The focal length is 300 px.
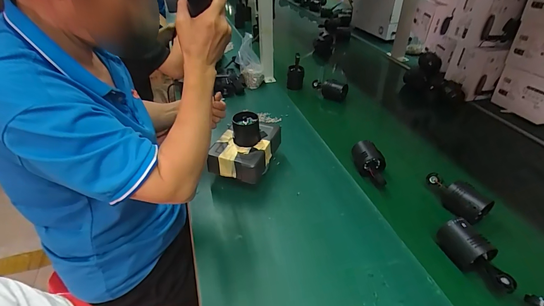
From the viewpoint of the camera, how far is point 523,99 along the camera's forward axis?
84.6 centimetres

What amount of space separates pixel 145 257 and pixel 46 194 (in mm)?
232

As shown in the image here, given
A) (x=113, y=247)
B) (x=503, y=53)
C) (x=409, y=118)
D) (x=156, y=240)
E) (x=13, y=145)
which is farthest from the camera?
(x=409, y=118)

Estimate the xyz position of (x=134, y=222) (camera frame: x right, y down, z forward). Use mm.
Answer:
(-290, 147, 631)

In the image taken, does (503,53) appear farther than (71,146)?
Yes

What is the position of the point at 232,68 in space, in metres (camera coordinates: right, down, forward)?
(-0.148, -0.320, 1.132)

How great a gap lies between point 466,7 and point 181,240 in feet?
3.38

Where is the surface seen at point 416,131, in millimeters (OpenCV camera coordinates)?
(562, -83, 1166)

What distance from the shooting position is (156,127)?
0.75m

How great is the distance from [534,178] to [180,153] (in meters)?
1.01

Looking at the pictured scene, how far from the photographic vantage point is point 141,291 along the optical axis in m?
0.65

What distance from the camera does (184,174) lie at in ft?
1.58

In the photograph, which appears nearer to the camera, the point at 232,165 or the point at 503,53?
the point at 232,165

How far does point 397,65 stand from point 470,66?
1.242ft

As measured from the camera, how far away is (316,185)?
633mm

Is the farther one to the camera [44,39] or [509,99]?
[509,99]

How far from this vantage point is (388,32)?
1.46 m

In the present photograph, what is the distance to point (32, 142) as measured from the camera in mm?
392

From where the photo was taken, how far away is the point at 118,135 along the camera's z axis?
0.45 metres

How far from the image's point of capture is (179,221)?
717 mm

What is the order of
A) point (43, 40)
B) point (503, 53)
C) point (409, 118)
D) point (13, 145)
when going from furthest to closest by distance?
point (409, 118), point (503, 53), point (43, 40), point (13, 145)

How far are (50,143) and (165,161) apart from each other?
151 millimetres

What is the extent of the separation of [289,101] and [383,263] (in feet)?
2.06
